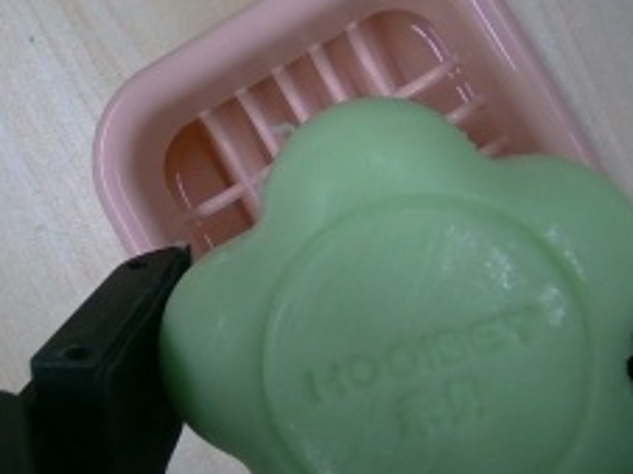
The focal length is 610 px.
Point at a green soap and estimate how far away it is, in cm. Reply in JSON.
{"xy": [399, 332], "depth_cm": 6.7}
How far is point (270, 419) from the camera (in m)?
0.069
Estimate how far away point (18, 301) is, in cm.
15.1
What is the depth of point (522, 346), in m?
0.067
